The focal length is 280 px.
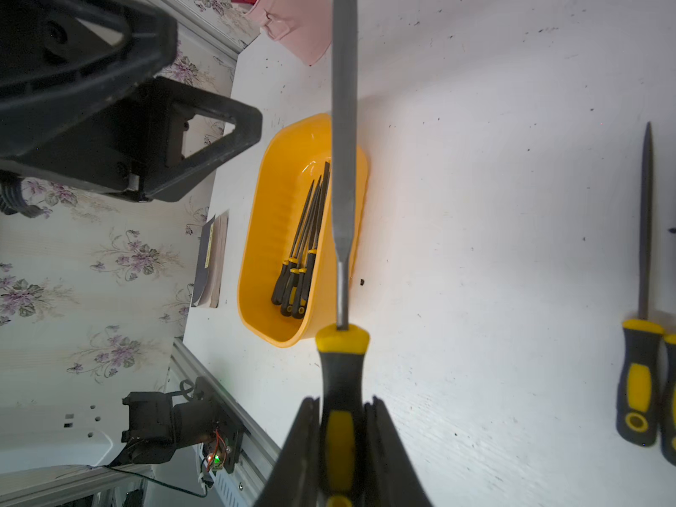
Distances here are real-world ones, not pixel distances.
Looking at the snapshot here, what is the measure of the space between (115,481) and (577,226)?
0.945 metres

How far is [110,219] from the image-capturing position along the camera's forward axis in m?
0.619

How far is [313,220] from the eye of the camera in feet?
1.260

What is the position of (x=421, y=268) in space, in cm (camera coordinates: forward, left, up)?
(26.7, -7.8, -1.3)

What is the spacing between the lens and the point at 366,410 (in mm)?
76

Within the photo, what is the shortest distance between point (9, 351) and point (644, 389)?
0.875 metres

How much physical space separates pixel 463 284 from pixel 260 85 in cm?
56.5

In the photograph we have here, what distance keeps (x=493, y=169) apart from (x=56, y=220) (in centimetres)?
76.5

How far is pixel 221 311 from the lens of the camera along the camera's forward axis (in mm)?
550

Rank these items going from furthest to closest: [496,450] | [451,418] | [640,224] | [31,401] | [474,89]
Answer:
[31,401]
[474,89]
[451,418]
[496,450]
[640,224]

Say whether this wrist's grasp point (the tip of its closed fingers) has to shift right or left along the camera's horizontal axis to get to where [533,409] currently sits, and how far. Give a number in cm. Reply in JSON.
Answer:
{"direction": "right", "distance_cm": 13.2}

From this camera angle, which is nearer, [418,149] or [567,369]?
[567,369]

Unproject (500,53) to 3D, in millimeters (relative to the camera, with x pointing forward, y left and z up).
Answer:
(246, -140, 161)

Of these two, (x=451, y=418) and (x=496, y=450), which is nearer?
(x=496, y=450)

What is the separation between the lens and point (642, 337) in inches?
6.13

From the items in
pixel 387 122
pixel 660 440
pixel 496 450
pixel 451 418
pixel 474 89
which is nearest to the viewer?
pixel 660 440

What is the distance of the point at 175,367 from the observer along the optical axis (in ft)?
2.225

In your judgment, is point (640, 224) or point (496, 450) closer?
point (640, 224)

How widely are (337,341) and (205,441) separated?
52.6 cm

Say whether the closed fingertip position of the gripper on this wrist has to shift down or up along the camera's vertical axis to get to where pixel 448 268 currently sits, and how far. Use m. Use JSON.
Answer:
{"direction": "up", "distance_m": 0.038}

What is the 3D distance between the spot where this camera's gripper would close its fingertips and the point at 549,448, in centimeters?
17.7

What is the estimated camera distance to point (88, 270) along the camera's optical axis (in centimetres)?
59.9

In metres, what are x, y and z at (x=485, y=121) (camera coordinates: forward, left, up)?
(0.246, -0.127, 0.106)

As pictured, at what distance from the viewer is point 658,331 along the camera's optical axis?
0.152 m

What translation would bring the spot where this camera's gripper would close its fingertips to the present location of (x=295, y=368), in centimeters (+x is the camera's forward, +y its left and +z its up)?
(27.5, 5.4, -8.9)

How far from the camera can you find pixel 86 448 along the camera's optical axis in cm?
35.2

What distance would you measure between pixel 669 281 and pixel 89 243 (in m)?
0.836
